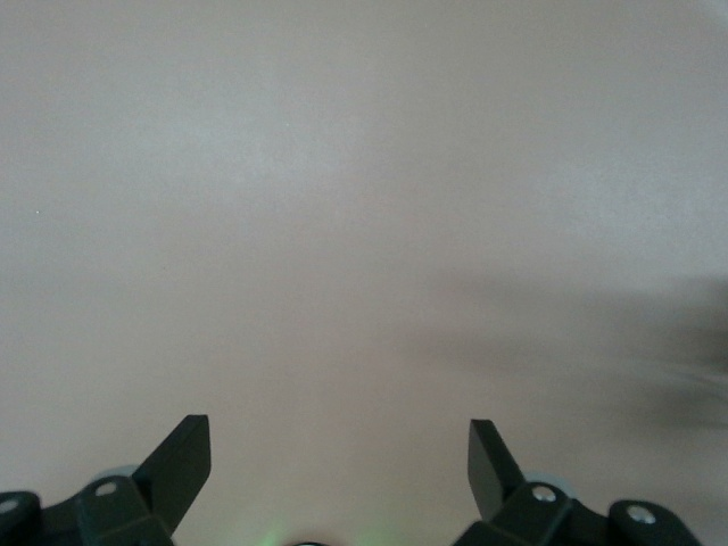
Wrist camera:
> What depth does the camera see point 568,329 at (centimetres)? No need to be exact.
Looks like 62 cm.
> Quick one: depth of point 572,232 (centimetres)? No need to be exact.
The depth is 60 cm.
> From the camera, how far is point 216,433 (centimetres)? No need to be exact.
It's 66 cm away.
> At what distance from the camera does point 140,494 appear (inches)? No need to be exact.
4 in.
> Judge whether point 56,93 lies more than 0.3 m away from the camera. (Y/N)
Y
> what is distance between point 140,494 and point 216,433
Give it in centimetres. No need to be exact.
60 cm
